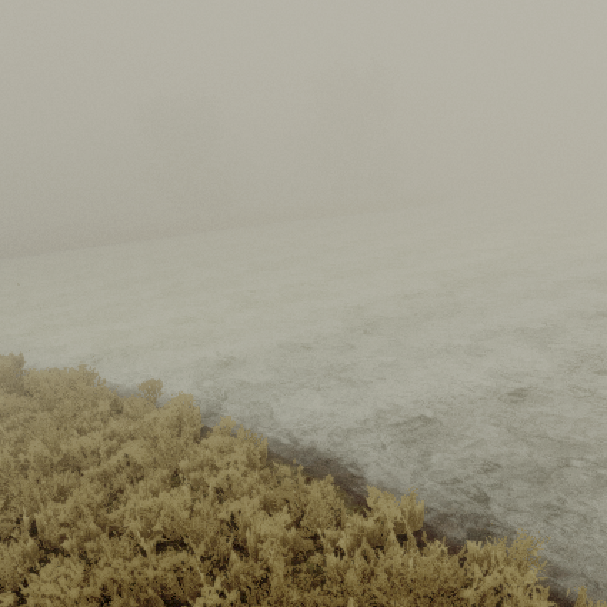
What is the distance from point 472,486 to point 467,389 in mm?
2787

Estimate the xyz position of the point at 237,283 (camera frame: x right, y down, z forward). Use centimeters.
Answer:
(-309, -86, 2163)

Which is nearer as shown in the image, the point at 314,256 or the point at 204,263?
the point at 314,256

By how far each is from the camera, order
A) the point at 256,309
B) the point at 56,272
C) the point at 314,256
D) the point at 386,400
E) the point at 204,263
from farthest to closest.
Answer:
the point at 56,272 → the point at 204,263 → the point at 314,256 → the point at 256,309 → the point at 386,400

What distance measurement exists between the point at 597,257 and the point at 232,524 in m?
17.6

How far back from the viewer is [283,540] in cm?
447

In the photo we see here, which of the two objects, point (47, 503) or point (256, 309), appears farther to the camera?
point (256, 309)

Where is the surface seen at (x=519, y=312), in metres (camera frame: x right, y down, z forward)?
(5.64, 0.26, 12.07)

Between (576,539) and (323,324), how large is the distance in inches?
351

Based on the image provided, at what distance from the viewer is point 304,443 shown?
268 inches

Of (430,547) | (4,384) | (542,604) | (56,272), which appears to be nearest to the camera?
(542,604)

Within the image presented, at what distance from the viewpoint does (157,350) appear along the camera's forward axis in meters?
12.5

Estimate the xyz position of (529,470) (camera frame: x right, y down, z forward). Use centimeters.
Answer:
(291, 216, 571)

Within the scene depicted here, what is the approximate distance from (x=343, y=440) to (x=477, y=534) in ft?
8.24

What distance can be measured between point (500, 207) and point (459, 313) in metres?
32.6

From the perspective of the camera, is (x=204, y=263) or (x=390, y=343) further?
(x=204, y=263)

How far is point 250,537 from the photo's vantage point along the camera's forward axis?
4.43 metres

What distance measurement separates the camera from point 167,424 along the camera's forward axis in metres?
7.10

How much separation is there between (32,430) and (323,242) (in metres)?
26.9

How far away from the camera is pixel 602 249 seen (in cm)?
1906

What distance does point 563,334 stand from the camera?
10149 millimetres

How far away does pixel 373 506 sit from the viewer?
4.68 metres

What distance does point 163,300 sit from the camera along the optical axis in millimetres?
19671
